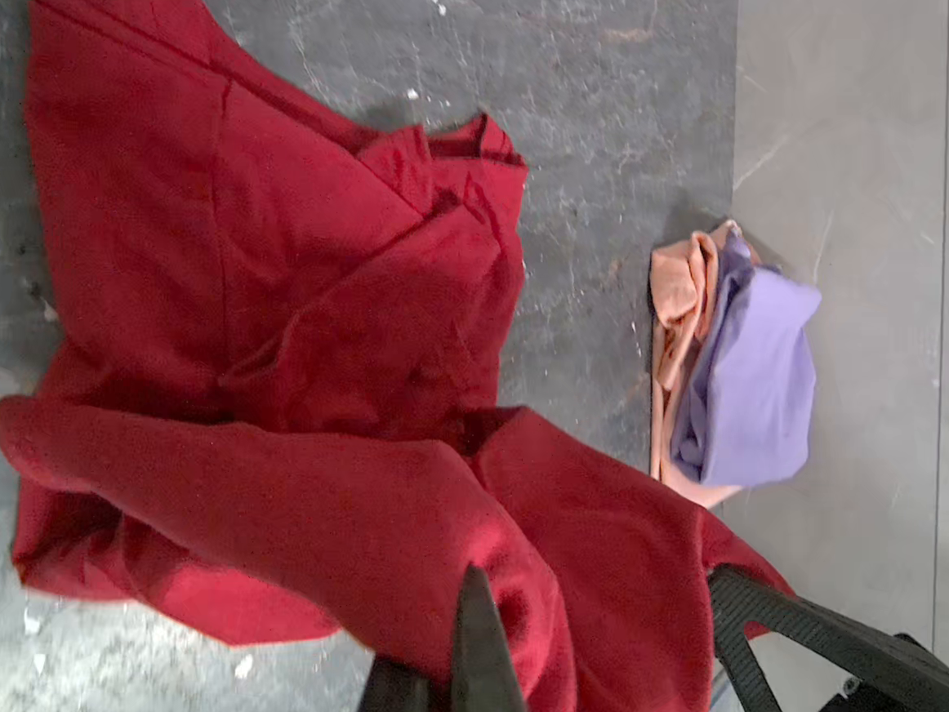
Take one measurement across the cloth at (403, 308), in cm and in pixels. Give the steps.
Physical span ≈ 26.2 cm
Edge pixels: (267, 644), (482, 115)
Span in the image = √((482 − 267)² + (644 − 115)²) = 571 px
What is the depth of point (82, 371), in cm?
17.9
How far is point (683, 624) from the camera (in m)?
0.152
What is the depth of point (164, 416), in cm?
19.2
